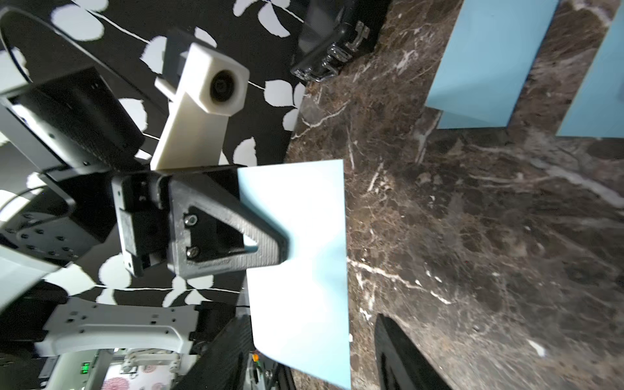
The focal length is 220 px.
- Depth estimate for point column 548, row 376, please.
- Point column 548, row 376 sits about 5 in away.
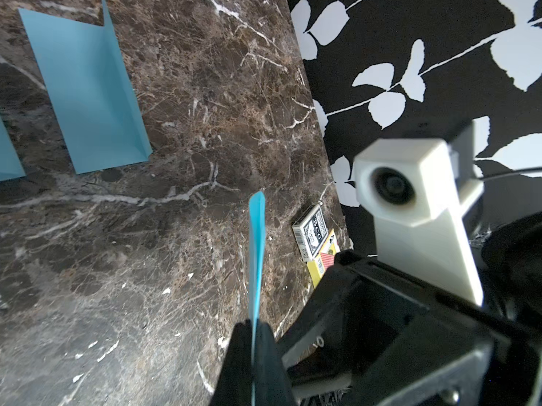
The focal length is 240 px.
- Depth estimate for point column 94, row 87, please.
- Point column 94, row 87 sits about 8 in away.
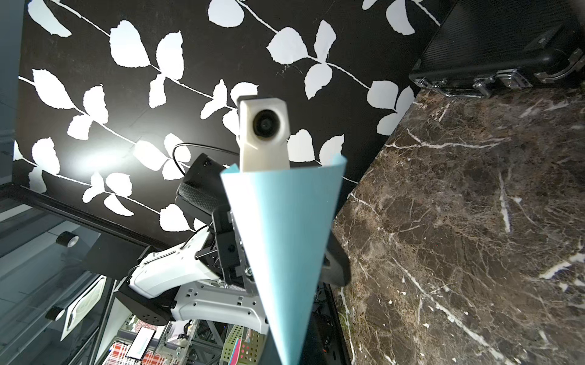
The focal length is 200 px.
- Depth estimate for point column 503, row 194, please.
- Point column 503, row 194 sits about 11 in away.
